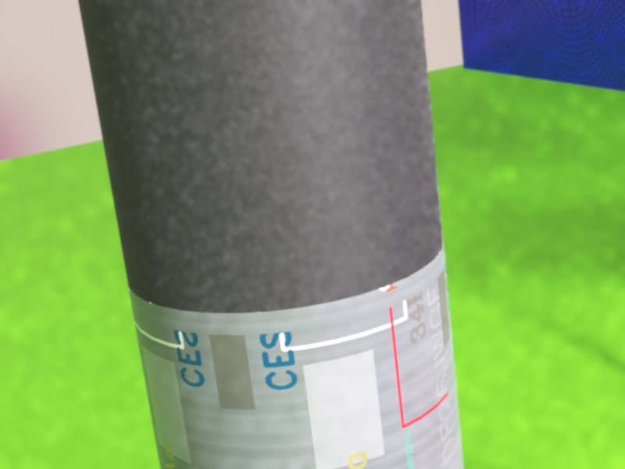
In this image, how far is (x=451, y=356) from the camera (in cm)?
31.1

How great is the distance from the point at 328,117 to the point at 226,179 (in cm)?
2.8

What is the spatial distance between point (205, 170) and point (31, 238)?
10.368ft

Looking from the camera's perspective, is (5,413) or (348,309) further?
(5,413)

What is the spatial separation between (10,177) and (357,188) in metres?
4.092

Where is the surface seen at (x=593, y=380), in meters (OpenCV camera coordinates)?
(0.491, 0.255, 1.959)

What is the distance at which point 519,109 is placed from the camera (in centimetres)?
428.6

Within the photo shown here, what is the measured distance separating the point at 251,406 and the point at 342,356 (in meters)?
0.026

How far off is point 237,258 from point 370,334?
0.039 meters

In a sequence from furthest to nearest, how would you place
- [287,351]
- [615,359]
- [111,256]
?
[111,256] > [615,359] > [287,351]

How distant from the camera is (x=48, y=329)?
2.544 m

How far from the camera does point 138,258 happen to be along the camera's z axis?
286mm

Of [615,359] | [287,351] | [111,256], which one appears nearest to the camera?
[287,351]

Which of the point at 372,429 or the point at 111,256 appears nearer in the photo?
the point at 372,429

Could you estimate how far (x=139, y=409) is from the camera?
2.070 metres

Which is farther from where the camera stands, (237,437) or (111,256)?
(111,256)

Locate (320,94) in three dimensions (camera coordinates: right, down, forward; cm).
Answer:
(0.2, -3.2, 25.9)

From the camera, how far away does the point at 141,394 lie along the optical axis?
6.999 feet

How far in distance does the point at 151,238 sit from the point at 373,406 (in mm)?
70

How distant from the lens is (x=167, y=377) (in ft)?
0.956

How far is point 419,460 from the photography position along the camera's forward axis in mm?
296

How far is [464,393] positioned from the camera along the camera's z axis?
1.969 m

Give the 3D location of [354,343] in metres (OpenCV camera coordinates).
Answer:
(0.010, 0.027, 0.277)
